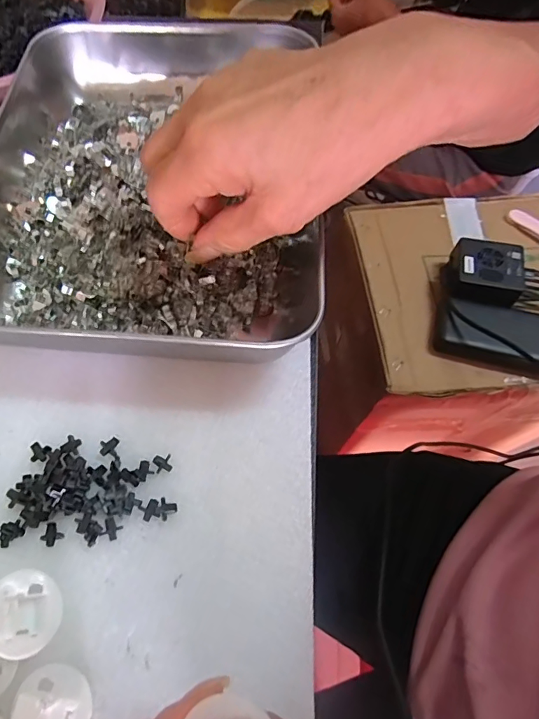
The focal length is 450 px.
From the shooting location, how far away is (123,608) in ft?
0.632

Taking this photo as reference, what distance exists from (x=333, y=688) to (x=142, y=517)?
1.084ft

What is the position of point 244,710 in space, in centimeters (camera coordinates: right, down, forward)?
(-0.8, 11.0, 13.7)

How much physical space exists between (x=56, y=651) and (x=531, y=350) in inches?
23.06

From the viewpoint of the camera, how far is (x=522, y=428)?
0.738 metres

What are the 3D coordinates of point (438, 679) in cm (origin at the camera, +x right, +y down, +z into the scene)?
(10.5, 20.2, 28.8)

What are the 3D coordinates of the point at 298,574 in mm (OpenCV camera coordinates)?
(13, 99, 205)

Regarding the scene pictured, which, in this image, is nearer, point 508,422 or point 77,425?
point 77,425

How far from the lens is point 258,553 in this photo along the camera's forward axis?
21.0 cm

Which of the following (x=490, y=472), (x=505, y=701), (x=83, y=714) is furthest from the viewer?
(x=490, y=472)

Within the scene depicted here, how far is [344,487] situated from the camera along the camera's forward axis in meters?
0.450

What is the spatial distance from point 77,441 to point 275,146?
16.7 cm

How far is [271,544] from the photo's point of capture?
0.212 meters

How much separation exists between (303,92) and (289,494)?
0.573ft

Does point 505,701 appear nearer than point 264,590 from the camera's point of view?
No

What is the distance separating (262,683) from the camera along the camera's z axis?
7.15 inches

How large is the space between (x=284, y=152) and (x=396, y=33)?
0.061 metres

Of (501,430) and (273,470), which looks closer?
(273,470)

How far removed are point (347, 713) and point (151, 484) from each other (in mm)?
344

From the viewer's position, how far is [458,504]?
443 millimetres

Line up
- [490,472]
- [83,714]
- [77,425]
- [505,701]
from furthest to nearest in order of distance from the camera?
[490,472], [505,701], [77,425], [83,714]

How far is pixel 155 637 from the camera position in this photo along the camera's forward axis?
189 mm

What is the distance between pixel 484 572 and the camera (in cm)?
31.4
